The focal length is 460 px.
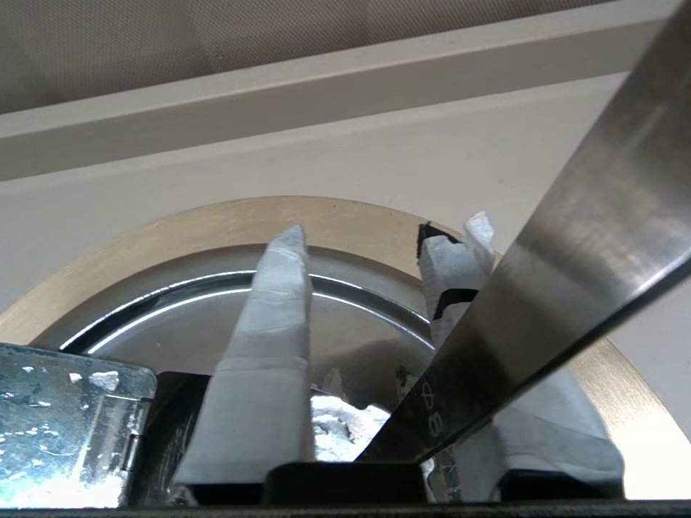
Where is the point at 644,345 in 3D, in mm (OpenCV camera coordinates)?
(107, 31, 169)

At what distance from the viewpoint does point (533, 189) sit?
19.8cm

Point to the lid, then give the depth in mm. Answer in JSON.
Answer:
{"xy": [355, 323], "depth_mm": 180}

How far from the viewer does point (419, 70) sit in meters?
0.198

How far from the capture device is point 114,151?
0.688 feet

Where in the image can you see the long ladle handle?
(584, 237)

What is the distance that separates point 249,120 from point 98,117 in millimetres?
64

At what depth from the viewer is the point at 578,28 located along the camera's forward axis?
0.191 metres

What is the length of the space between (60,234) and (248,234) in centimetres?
9.3

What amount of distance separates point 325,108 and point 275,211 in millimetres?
54

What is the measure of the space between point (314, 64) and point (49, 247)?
0.477 ft

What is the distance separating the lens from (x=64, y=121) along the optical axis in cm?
19.3

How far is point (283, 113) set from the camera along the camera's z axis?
208mm

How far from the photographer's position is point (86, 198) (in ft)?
0.694

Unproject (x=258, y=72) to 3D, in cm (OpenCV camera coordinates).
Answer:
(-3.8, -8.0, 19.8)

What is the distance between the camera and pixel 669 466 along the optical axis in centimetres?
15.1
